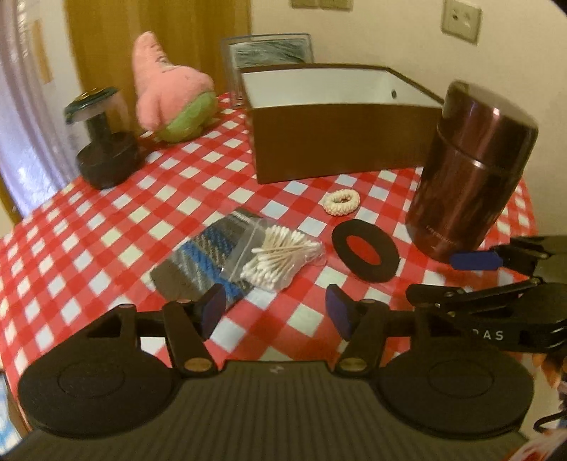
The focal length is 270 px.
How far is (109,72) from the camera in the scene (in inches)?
14.82

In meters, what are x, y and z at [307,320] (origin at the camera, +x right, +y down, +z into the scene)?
(0.027, 0.090, 0.243)

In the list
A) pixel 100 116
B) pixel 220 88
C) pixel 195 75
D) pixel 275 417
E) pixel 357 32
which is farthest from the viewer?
pixel 220 88

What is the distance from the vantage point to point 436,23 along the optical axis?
360 millimetres

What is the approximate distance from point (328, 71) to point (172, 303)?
0.554 metres

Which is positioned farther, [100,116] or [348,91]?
[348,91]

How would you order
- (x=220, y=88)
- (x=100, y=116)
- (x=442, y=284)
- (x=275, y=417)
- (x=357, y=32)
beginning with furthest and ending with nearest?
(x=220, y=88) → (x=357, y=32) → (x=100, y=116) → (x=442, y=284) → (x=275, y=417)

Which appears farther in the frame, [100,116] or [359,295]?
[100,116]

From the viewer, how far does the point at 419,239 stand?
0.942ft

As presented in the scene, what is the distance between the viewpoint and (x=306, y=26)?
53.9 cm

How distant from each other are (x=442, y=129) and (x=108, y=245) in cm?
41.9

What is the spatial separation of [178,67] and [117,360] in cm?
51.3

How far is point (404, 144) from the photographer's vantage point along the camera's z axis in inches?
14.64

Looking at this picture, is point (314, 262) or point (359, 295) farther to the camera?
point (314, 262)

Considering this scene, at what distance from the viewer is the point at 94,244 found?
305mm

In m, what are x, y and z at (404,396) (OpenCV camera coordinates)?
(0.027, 0.037, 0.044)

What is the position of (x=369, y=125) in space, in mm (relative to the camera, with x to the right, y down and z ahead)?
(125, -140, 335)

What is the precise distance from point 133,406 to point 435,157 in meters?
0.297

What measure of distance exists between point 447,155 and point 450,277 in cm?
14.4

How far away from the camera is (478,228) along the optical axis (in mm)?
229

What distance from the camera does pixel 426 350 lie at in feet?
0.194

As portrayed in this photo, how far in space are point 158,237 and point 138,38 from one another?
0.424 metres

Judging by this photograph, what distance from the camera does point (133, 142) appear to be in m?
0.395
